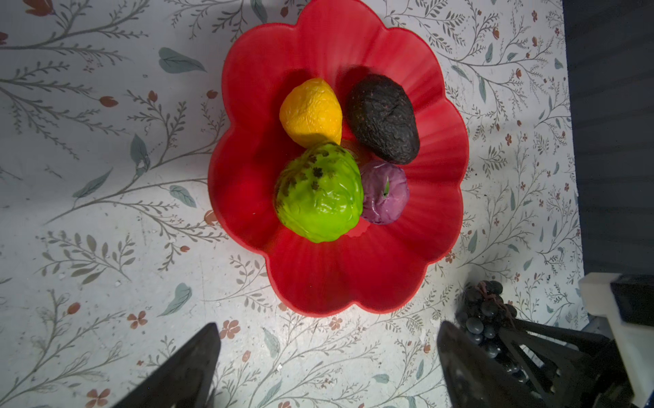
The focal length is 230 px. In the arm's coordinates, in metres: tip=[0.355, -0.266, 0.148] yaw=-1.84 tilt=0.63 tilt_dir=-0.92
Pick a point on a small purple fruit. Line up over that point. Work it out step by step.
Small purple fruit: pixel (382, 176)
Where the gripper would land: (279, 280)
Offset right in the image ≈ 0.089 m
Offset up in the image ≈ 0.076 m
Image right, in the arm's axes = (cos(yaw), sin(yaw)) = (cos(-1.84), sin(-1.84)) = (-0.266, -0.964)
Image up, in the arm's axes = (-sin(yaw), cos(yaw)) = (0.964, -0.266)
Move = offset right · image right + offset up · image up = 0.089 · (-0.266, -0.964) + 0.076 · (0.964, -0.266) = (0.050, -0.106) m
Goal = tip + move = (0.355, -0.266) + (0.050, -0.106) = (0.405, -0.372) m
Distance to move = √(0.050² + (-0.106)²) = 0.117 m
Lined up to begin with (within 0.02 m)? 0.117 ≥ 0.02, so no
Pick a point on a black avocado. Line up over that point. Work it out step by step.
Black avocado: pixel (380, 108)
Where the gripper would land: (279, 280)
Offset right in the image ≈ 0.087 m
Offset up in the image ≈ 0.132 m
Image right, in the arm's axes = (cos(yaw), sin(yaw)) = (cos(-1.84), sin(-1.84)) = (-0.266, -0.964)
Image up, in the arm's axes = (-sin(yaw), cos(yaw)) = (0.964, -0.266)
Move = offset right · image right + offset up · image up = 0.087 · (-0.266, -0.964) + 0.132 · (0.964, -0.266) = (0.104, -0.119) m
Goal = tip + move = (0.355, -0.266) + (0.104, -0.119) = (0.459, -0.385) m
Distance to move = √(0.104² + (-0.119)²) = 0.158 m
Lined up to begin with (within 0.02 m)? 0.158 ≥ 0.02, so no
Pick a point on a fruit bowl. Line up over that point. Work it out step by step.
Fruit bowl: pixel (366, 269)
Where the gripper would land: (279, 280)
Offset right in the image ≈ 0.094 m
Offset up in the image ≈ -0.007 m, ignoring height (the point only appears above the landing spot because of the viewpoint)
Image right, in the arm's axes = (cos(yaw), sin(yaw)) = (cos(-1.84), sin(-1.84)) = (-0.266, -0.964)
Image up, in the arm's axes = (-sin(yaw), cos(yaw)) = (0.964, -0.266)
Move = offset right · image right + offset up · image up = 0.094 · (-0.266, -0.964) + (-0.007) · (0.964, -0.266) = (-0.032, -0.089) m
Goal = tip + move = (0.355, -0.266) + (-0.032, -0.089) = (0.323, -0.355) m
Distance to move = √((-0.032)² + (-0.089)²) = 0.095 m
Lined up to begin with (within 0.02 m)? 0.095 ≥ 0.02, so no
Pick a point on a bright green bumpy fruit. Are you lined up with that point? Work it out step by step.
Bright green bumpy fruit: pixel (318, 190)
Where the gripper would land: (279, 280)
Offset right in the image ≈ 0.023 m
Offset up in the image ≈ 0.061 m
Image right, in the arm's axes = (cos(yaw), sin(yaw)) = (cos(-1.84), sin(-1.84)) = (-0.266, -0.964)
Image up, in the arm's axes = (-sin(yaw), cos(yaw)) = (0.964, -0.266)
Move = offset right · image right + offset up · image up = 0.023 · (-0.266, -0.964) + 0.061 · (0.964, -0.266) = (0.053, -0.038) m
Goal = tip + move = (0.355, -0.266) + (0.053, -0.038) = (0.408, -0.304) m
Distance to move = √(0.053² + (-0.038)²) = 0.065 m
Lined up (within 0.02 m)? 0.065 ≥ 0.02, so no
